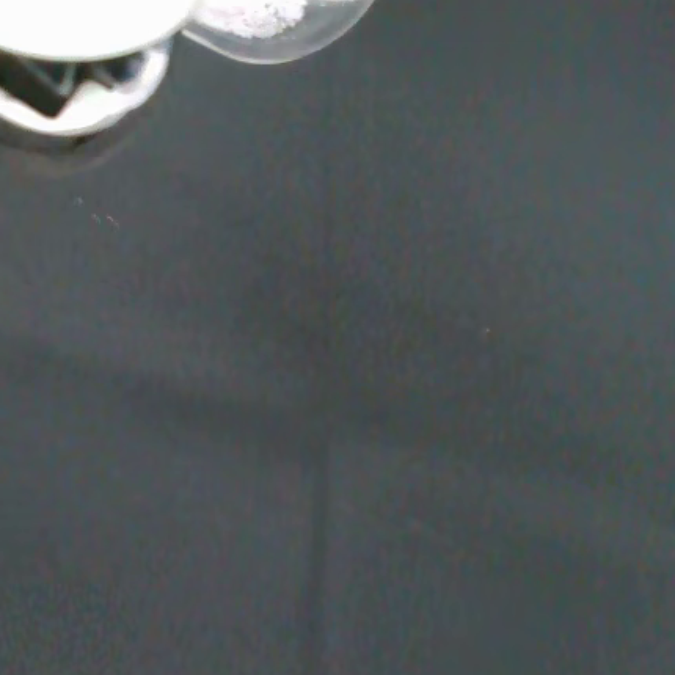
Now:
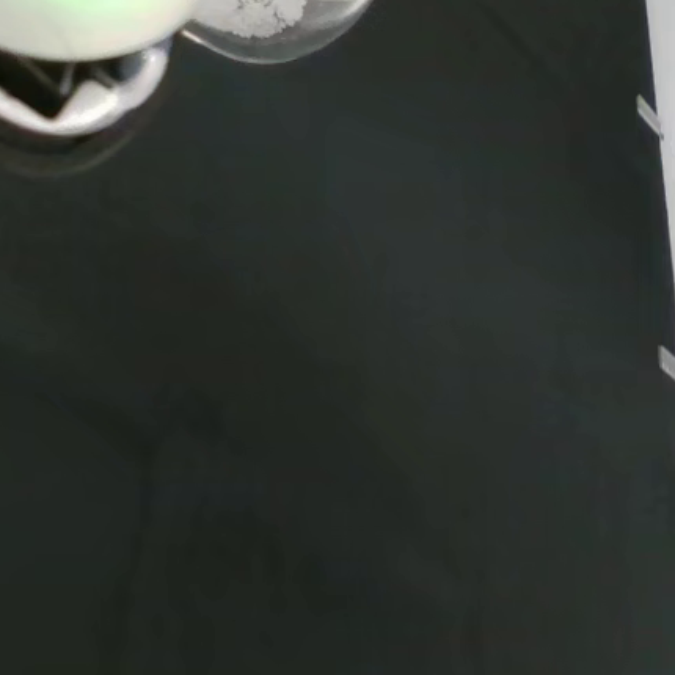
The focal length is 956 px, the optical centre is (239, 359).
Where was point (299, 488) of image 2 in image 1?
[485, 468]
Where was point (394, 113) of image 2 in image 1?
[521, 73]
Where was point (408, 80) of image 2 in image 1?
[530, 37]
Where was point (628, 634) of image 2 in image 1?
out of view
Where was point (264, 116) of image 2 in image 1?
[378, 107]
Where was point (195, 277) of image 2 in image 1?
[333, 275]
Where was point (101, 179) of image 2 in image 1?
[221, 201]
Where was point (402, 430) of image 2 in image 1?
[594, 392]
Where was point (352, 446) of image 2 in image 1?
[538, 416]
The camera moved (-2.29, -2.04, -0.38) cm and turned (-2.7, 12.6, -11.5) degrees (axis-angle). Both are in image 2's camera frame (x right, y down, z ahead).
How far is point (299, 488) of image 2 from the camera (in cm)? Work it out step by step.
Match in image 1: (485, 468)
Lens distortion: small
Without the rotation = (485, 468) rotated by (2.7, -12.6, 11.5) degrees = (249, 445)
Shift in x = 249 - 299 = -50 px
Pixels from centre = 249 - 239 = 10 px
Depth = (focal length × move right - pixels from centre × move ahead) / shift = (956 × (-2.29) - 10 × (-0.38)) / (-50) = (-2189.24 - (-3.8)) / (-50) = -2185.44 / (-50) = 43.7 cm
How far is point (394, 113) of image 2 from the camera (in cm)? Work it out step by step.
Match in image 1: (521, 73)
Lens distortion: small
Without the rotation = (521, 73) rotated by (2.7, -12.6, 11.5) degrees = (360, 77)
Shift in y = 77 - 113 = -36 px
Pixels from centre = 77 - 359 = -282 px
Depth = (focal length × move down - pixels from centre × move ahead) / shift = (956 × (-2.04) - (-282) × (-0.38)) / (-36) = (-1950.24 - 107.16) / (-36) = -2057.4 / (-36) = 57.2 cm
